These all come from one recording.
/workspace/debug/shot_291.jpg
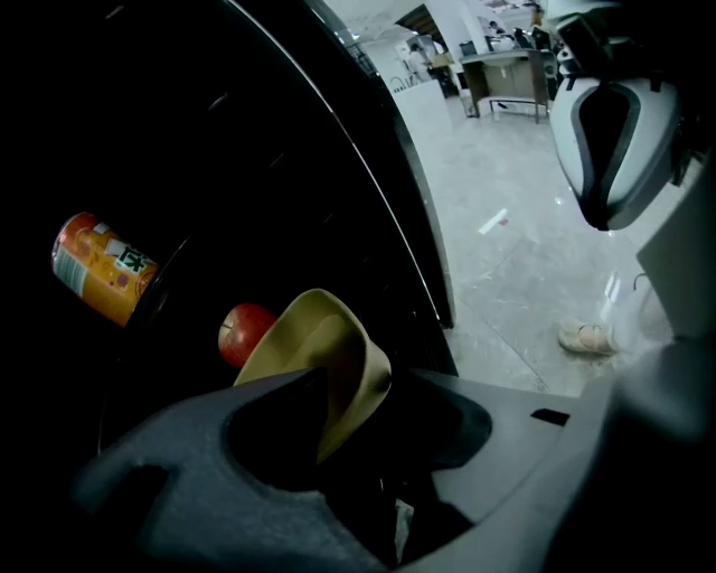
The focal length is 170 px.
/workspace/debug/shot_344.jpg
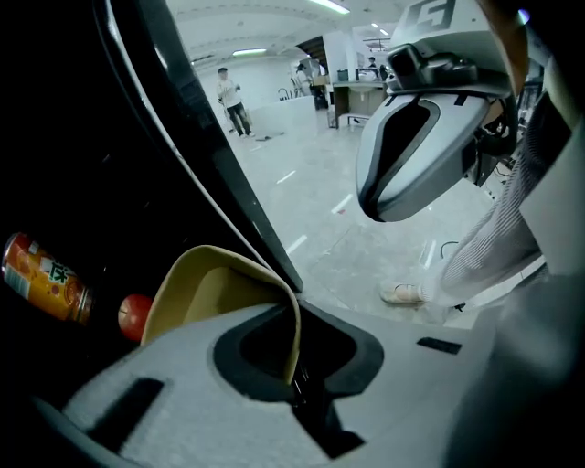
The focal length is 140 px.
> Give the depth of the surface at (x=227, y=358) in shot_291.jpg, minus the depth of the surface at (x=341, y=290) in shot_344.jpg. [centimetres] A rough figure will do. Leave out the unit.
-45
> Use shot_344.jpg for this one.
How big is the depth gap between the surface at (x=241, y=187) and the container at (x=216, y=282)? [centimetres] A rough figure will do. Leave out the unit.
6
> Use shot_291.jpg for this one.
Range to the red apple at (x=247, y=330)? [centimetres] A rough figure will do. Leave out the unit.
14
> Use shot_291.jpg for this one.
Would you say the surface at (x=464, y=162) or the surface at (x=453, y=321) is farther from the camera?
surface at (x=464, y=162)
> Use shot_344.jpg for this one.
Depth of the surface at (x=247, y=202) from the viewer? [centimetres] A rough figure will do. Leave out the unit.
19
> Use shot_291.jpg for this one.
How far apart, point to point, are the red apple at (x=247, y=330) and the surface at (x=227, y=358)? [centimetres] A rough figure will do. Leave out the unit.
4
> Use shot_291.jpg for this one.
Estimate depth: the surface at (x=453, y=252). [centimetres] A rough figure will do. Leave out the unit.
68
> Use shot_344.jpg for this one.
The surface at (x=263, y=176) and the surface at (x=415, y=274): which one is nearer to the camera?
surface at (x=415, y=274)
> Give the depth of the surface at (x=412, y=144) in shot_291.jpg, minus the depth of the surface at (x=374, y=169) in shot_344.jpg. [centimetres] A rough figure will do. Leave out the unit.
6
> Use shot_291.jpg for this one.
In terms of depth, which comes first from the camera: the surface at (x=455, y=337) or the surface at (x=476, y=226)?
surface at (x=455, y=337)
